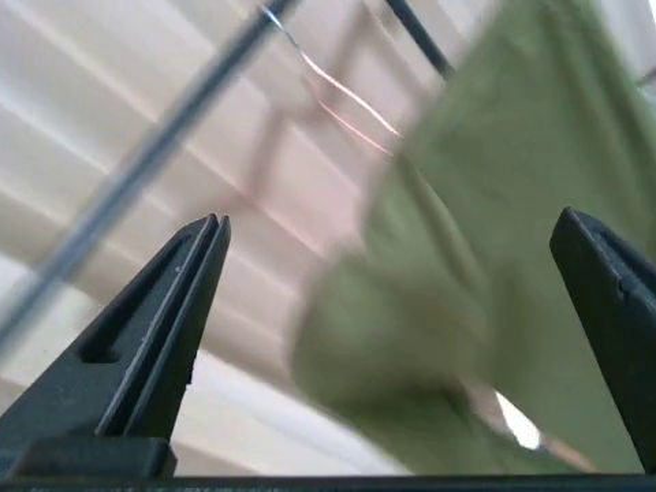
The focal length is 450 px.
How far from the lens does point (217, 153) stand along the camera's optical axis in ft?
2.08

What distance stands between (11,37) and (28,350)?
0.37 meters

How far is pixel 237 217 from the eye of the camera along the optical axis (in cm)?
66.0

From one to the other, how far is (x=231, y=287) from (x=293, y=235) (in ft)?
0.42

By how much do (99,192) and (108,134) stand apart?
0.07 m

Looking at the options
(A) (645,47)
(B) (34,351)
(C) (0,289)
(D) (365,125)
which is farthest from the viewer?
(A) (645,47)

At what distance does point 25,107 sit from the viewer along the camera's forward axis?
51.4 cm

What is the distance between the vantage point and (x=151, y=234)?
607 millimetres

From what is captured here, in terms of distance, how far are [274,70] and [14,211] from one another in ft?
1.21

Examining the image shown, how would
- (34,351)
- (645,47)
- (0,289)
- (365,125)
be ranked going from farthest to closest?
(645,47) > (365,125) > (34,351) > (0,289)

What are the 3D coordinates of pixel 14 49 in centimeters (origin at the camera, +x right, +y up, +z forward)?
(-34.1, 21.4, 50.6)

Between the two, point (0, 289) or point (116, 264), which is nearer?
point (0, 289)

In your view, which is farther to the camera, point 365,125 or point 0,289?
point 365,125

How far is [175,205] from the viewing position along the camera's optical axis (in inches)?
23.57

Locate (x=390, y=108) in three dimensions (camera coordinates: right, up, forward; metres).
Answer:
(0.108, 0.241, 0.774)

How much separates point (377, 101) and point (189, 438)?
2.103ft

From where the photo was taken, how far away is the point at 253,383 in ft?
2.14

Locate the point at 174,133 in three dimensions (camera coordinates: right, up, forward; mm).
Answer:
(-148, 109, 439)

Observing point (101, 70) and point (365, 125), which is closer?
point (101, 70)

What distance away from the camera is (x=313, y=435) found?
73.9cm

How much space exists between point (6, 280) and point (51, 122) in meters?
0.18

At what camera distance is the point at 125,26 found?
1.822 feet

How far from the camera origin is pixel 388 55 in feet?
2.43
